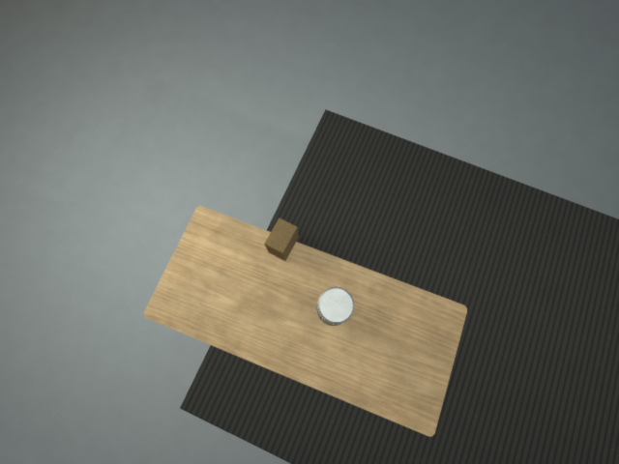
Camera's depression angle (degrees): 74
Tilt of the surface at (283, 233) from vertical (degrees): 90
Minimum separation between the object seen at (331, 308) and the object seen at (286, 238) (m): 0.119
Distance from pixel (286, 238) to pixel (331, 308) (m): 0.179
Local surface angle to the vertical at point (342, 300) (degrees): 90
